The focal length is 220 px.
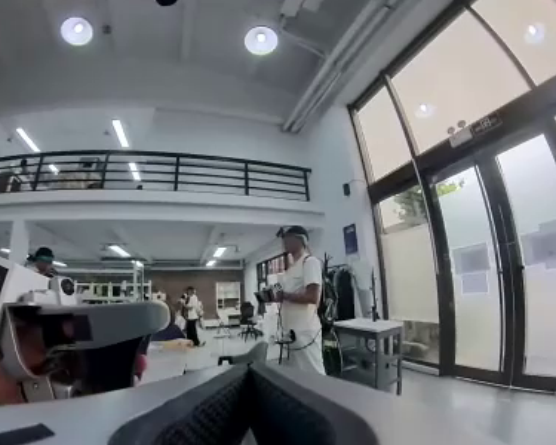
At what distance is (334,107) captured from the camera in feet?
14.163

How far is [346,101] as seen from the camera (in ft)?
14.005

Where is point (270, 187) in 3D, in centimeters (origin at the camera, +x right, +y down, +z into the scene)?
(-14.8, -72.8, 465.8)

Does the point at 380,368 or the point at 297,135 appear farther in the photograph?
the point at 297,135

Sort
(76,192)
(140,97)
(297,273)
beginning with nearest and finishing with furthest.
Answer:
(297,273) → (76,192) → (140,97)

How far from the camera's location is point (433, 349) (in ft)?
7.941

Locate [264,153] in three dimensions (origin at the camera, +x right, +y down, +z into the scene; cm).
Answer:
(-28.0, -154.6, 495.0)

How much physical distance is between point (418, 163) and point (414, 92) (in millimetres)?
1168

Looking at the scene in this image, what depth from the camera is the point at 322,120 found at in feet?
15.335

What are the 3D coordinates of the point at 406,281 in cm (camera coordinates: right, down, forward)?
(191.3, 80.9, 302.0)

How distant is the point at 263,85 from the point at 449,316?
5.842 m

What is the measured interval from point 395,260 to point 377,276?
37.2 centimetres

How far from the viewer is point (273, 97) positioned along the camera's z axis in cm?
518.6

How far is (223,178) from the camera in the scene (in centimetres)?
429.2

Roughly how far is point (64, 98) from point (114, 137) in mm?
1801

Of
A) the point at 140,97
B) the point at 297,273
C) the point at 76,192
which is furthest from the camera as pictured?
the point at 140,97

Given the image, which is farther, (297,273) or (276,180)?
(276,180)

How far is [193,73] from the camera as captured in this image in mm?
4475

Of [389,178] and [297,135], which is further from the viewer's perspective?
[297,135]

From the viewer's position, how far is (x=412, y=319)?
2.817 m

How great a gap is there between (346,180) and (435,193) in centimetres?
153.7

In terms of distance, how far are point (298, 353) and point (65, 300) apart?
175.5cm

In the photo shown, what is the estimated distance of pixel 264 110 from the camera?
502.2 cm
